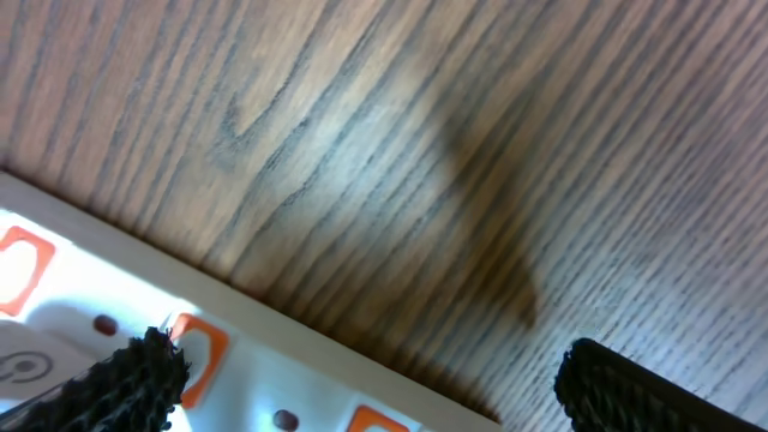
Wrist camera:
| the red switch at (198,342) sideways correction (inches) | left: 1.9 |
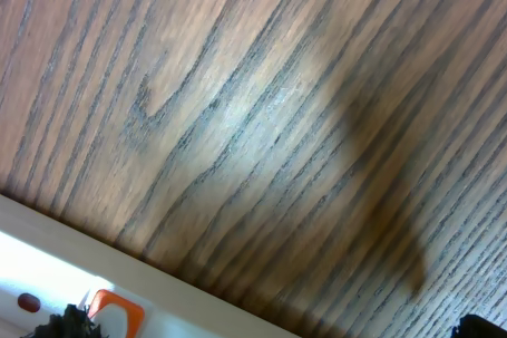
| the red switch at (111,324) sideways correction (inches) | left: 1.9 |
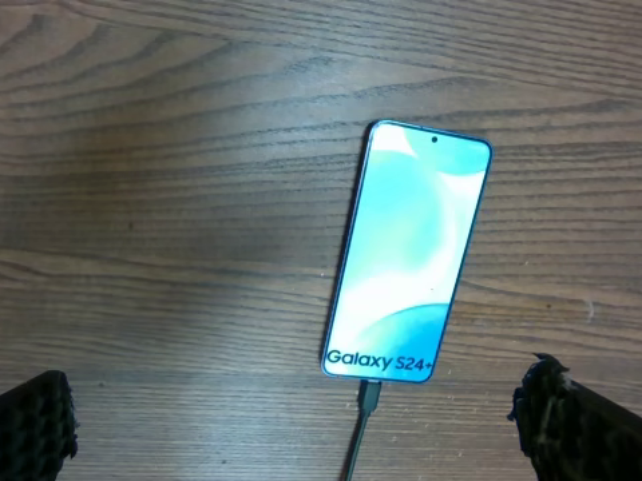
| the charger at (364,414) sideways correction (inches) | right: 2.1 |
